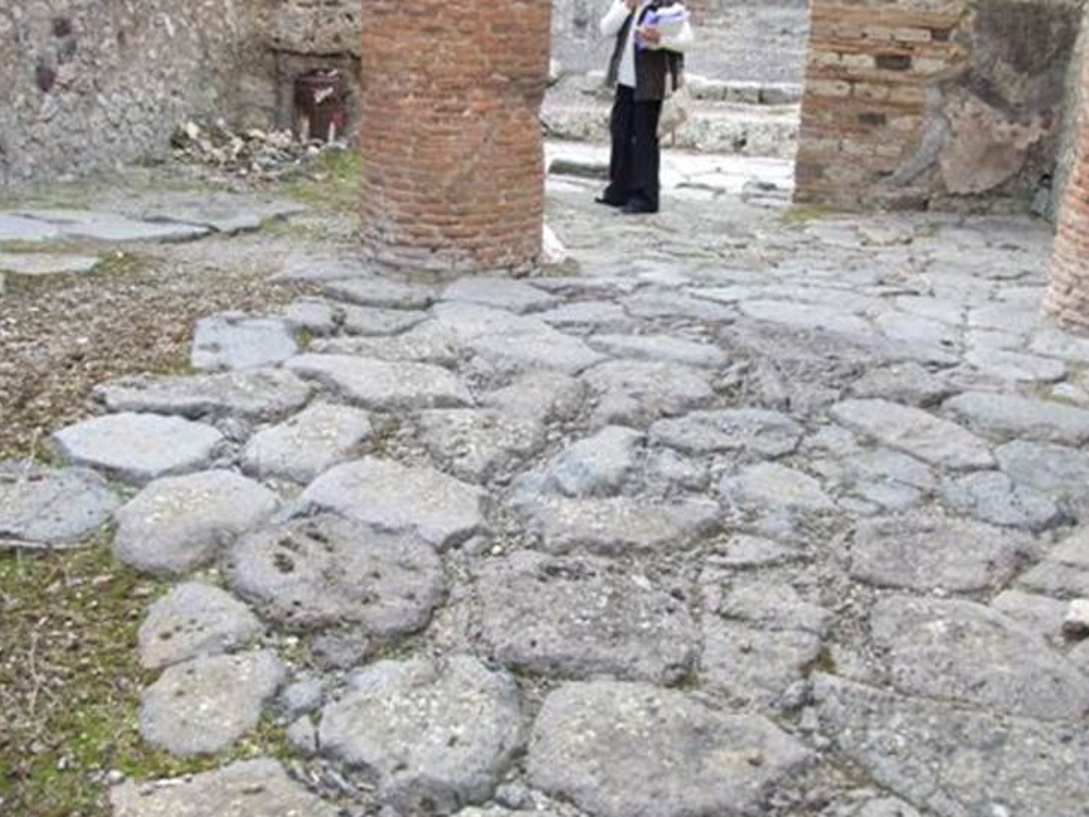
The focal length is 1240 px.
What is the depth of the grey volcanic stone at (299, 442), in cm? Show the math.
Endpoints: (250, 471), (369, 414)
Actual size ≈ 37.8 cm
Size in pixels = √((369 - 250)² + (471 - 414)²) = 132 px
Depth = focal length · actual size / size in pixels = 1240 · 37.8 / 132 = 355.1 cm
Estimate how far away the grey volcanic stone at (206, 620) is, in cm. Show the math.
Endpoints: (138, 651), (259, 620)
Actual size ≈ 26.6 cm
Size in pixels = √((259 - 138)² + (651 - 620)²) = 125 px
Depth = focal length · actual size / size in pixels = 1240 · 26.6 / 125 = 263.9 cm
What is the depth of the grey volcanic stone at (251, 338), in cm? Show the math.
Endpoints: (191, 345), (298, 345)
Actual size ≈ 38.3 cm
Size in pixels = 298 - 191 = 107 px
Depth = focal length · actual size / size in pixels = 1240 · 38.3 / 107 = 443.9 cm
